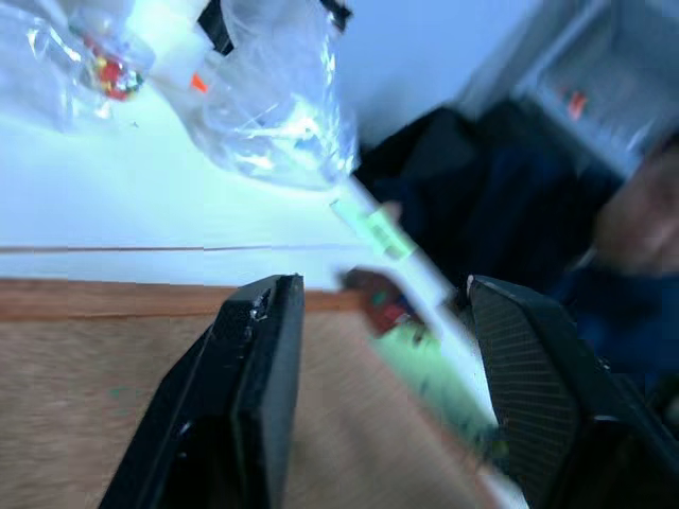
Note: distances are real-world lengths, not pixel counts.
I'm wondering how far pixel (329, 147) is from pixel (25, 383). 0.383 m or so.
how far pixel (39, 60) from pixel (207, 271) Close to 0.171 m.
Measure how far pixel (327, 63) and pixel (137, 440) are from each other. Around 0.409 m.
Could you check if pixel (207, 271) is closer to the camera than 0.3 m? Return a boolean. true
What depth would a depth sensor at the camera report for pixel (25, 333)? Roughly 0.145 m from the viewpoint.
Pixel (329, 147) is how far from the camera? Pixel (329, 147) sits about 0.468 m away.
